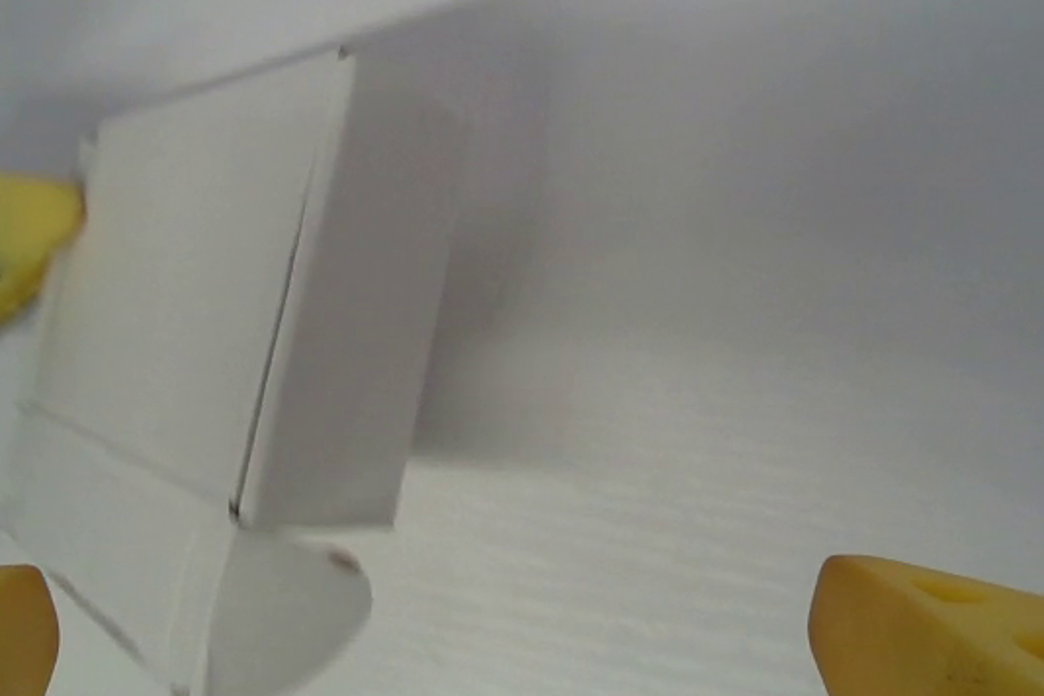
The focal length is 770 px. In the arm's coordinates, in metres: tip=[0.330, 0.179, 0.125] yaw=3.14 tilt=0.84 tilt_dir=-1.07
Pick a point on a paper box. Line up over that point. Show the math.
Paper box: at (233, 311)
Where the gripper would land: (644, 553)
Offset right in the image ≈ -0.064 m
Offset up in the image ≈ 0.052 m
Image right, in the arm's axes = (cos(yaw), sin(yaw)) = (cos(3.14), sin(3.14)) = (-1.000, 0.002)
Image up, in the arm's axes = (-sin(yaw), cos(yaw)) = (-0.002, -1.000)
Move = offset right * image right + offset up * image up = -0.064 * (-1.000, 0.002) + 0.052 * (-0.002, -1.000) = (0.064, -0.052) m
Goal = tip + move = (0.330, 0.179) + (0.064, -0.052) = (0.394, 0.127) m
Length of the move = sqrt(0.064^2 + (-0.052)^2) = 0.082 m
Lined up before moving (within 0.02 m)? 0.082 >= 0.02, so no
